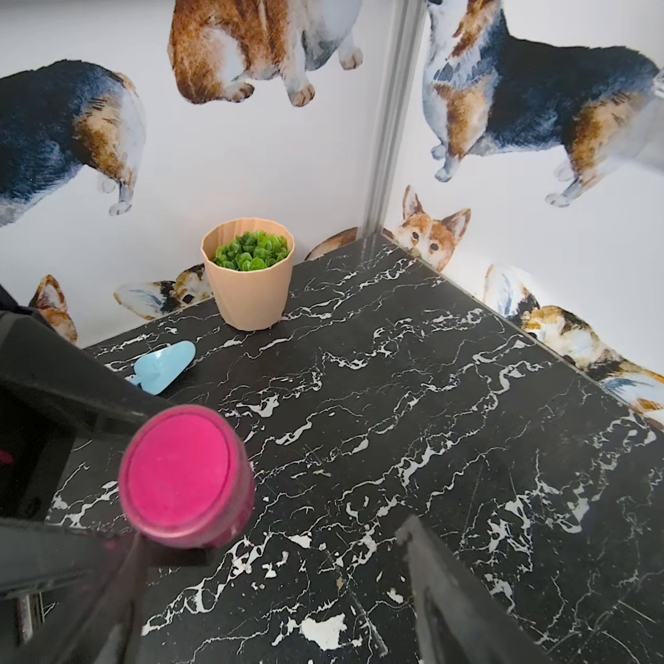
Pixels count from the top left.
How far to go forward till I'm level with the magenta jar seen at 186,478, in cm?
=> 0.6 centimetres
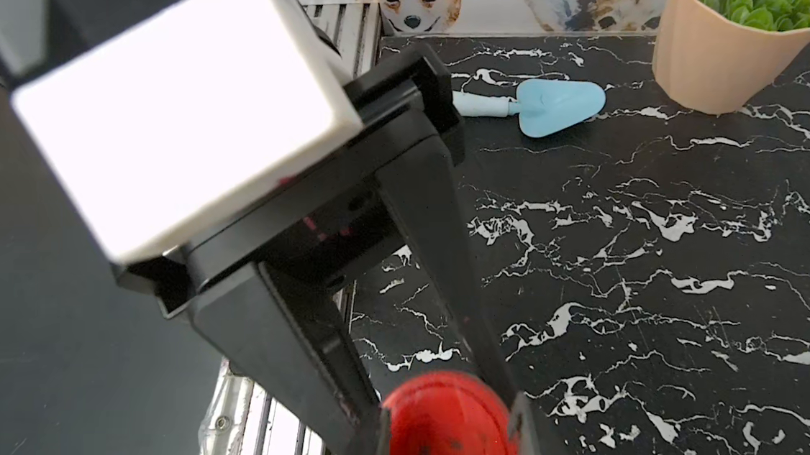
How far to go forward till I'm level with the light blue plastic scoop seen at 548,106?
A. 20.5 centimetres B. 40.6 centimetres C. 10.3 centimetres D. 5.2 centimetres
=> B.
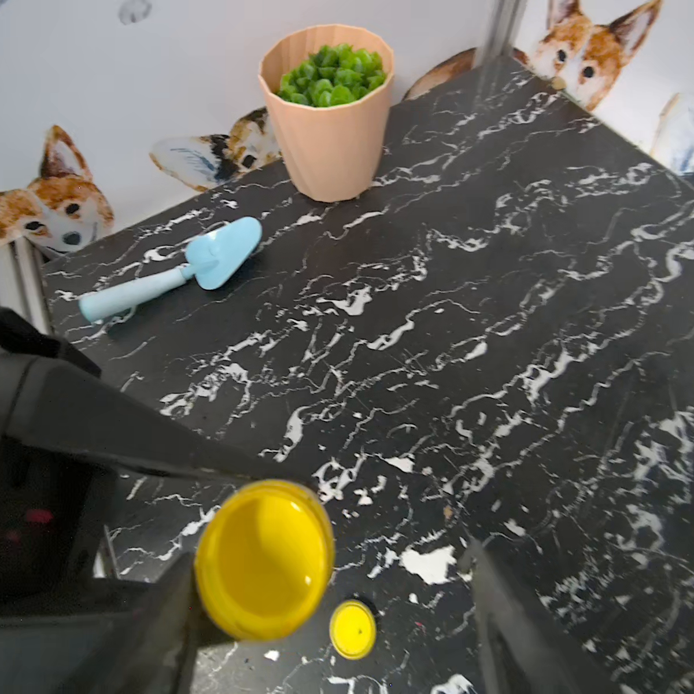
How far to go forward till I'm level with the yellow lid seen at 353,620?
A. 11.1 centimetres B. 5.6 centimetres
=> A.
